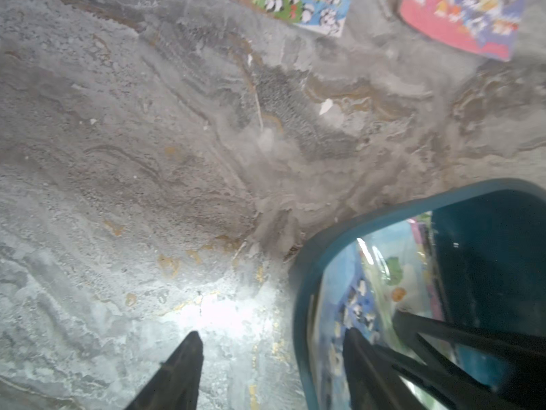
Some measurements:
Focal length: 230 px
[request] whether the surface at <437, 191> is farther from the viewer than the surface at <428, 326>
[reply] yep
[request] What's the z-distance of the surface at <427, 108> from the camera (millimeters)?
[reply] 179 mm
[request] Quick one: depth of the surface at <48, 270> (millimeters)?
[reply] 150 mm
